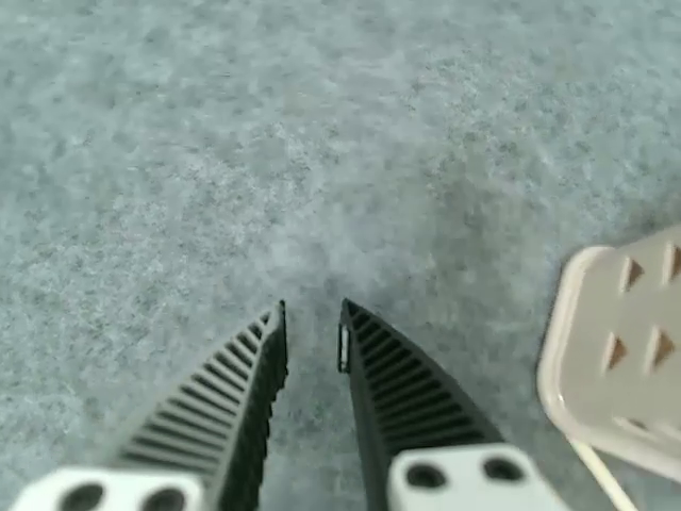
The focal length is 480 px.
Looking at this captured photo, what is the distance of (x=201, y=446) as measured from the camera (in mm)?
82

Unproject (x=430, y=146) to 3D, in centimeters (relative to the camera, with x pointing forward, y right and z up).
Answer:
(16.7, 3.2, 4.0)

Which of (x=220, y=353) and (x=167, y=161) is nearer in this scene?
(x=220, y=353)

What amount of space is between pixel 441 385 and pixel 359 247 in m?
0.067

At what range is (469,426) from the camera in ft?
0.284

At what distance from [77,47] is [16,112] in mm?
29

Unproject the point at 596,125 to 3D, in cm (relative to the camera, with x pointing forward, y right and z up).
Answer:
(17.7, 9.5, 4.9)

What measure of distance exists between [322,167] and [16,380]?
4.36 inches

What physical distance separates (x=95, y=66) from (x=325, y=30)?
0.257ft

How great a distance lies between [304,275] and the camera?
0.153 meters

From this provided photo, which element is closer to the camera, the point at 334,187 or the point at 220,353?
the point at 220,353

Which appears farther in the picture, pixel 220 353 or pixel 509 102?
pixel 509 102

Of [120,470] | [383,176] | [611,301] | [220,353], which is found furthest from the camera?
[383,176]

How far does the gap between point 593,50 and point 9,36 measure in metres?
0.206

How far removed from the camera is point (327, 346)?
0.488 feet

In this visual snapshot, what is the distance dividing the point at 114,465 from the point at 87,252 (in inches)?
3.42

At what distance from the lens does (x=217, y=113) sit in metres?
0.160

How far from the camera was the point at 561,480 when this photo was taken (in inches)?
5.88

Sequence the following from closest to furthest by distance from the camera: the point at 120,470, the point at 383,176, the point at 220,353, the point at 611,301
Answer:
1. the point at 120,470
2. the point at 220,353
3. the point at 611,301
4. the point at 383,176

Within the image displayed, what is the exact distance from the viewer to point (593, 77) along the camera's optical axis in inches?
7.11

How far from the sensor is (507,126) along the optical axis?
0.566ft

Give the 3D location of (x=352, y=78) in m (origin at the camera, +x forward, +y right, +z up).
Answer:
(0.169, 0.005, 0.064)

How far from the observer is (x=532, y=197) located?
16.8cm
